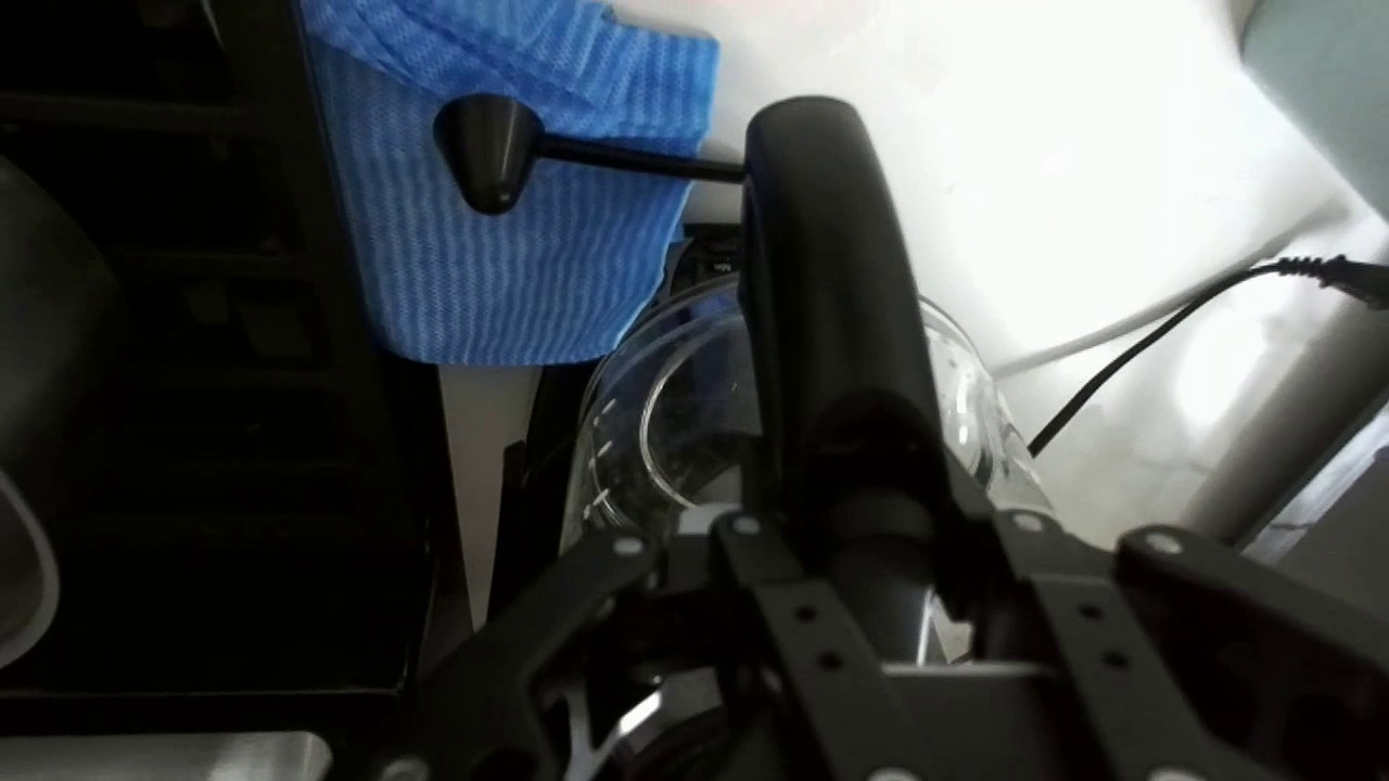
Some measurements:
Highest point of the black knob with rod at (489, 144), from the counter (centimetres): 4.4
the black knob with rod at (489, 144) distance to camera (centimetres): 24.5
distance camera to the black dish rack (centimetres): 35.3
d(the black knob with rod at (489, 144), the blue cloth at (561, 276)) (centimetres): 5.8
